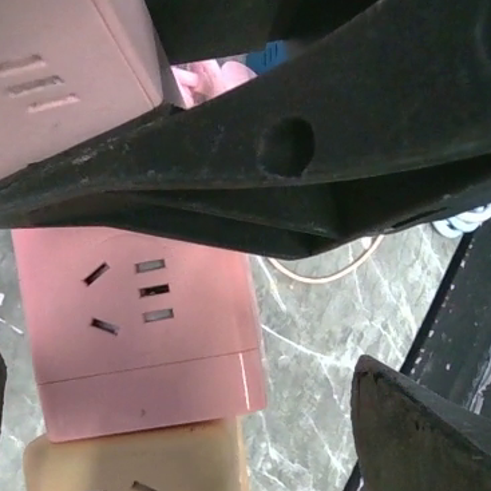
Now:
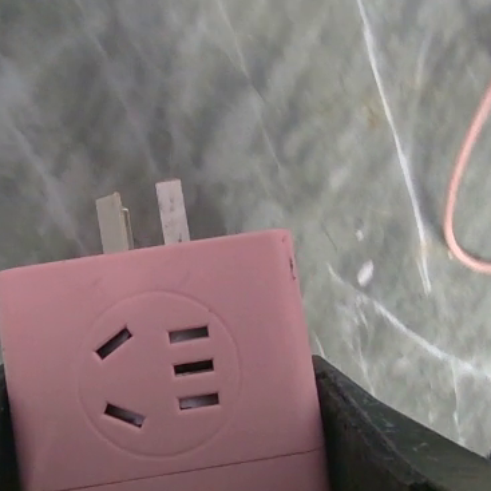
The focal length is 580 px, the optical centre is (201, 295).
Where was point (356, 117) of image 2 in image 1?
hidden
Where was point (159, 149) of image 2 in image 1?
hidden
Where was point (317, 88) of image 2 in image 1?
hidden
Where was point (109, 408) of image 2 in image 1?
[94, 322]
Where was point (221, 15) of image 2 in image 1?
hidden
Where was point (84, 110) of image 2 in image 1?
hidden
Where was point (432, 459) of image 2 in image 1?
on the gripper
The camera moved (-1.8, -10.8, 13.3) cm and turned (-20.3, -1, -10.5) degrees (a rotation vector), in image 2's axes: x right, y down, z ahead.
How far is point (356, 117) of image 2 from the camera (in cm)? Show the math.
Match in image 1: hidden, so can't triangulate
Depth ≈ 18.1 cm
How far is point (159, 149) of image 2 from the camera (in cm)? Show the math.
Match in image 1: hidden, so can't triangulate
Depth ≈ 16.2 cm
